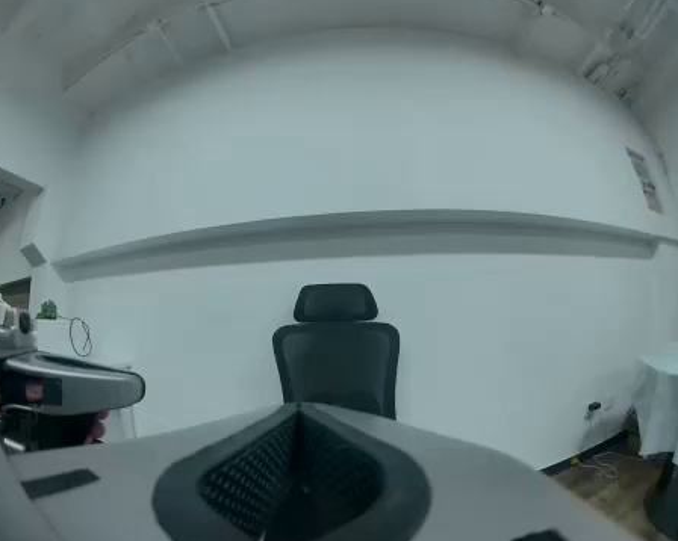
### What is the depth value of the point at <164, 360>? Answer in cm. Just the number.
94.1

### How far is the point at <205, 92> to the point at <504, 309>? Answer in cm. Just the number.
210.1

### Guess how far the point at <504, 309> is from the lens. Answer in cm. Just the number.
97.7

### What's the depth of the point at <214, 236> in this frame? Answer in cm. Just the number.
101.9

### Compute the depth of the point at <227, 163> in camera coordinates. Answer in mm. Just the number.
992

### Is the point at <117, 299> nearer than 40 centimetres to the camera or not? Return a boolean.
False

